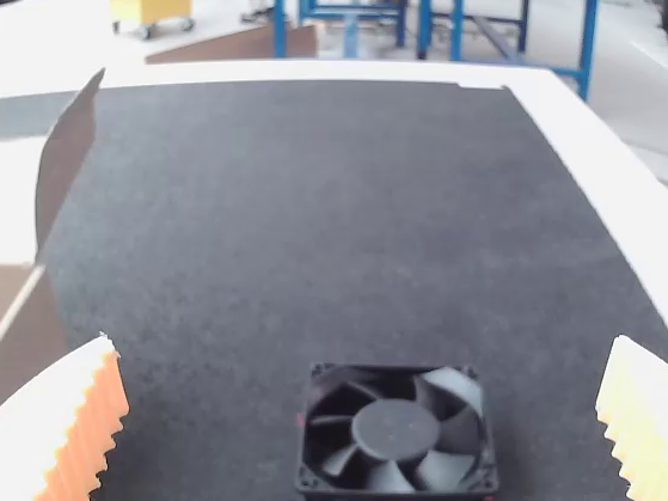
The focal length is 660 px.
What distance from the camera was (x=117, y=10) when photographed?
4520mm

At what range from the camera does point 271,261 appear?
1.661 feet

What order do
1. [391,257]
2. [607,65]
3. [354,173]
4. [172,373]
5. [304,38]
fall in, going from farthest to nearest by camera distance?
1. [607,65]
2. [304,38]
3. [354,173]
4. [391,257]
5. [172,373]

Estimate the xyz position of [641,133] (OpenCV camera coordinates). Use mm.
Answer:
(1549, -600, 2970)

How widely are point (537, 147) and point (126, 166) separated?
1.520ft

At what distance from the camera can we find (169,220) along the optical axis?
1.852 feet

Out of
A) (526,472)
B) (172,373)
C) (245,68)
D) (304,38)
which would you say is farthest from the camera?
(304,38)

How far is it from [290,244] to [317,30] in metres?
3.016

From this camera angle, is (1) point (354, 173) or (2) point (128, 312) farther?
(1) point (354, 173)

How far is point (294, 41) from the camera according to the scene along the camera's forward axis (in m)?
3.193

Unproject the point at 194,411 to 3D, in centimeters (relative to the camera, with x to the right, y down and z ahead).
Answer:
(-8.1, 9.3, 36.3)

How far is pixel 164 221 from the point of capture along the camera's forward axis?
1.843ft

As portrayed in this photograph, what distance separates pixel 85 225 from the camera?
558mm

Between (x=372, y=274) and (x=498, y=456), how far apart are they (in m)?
0.194

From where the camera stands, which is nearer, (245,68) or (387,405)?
(387,405)

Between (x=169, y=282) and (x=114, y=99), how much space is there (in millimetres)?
524

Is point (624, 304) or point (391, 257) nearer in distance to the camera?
point (624, 304)

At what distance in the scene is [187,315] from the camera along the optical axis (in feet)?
1.458

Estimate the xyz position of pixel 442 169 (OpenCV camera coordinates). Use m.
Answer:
(0.111, -0.083, 0.666)

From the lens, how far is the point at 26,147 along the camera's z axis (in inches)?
16.17

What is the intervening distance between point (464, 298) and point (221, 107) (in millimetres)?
505

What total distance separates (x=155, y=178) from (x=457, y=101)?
43.9 centimetres

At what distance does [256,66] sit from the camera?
1.044 meters
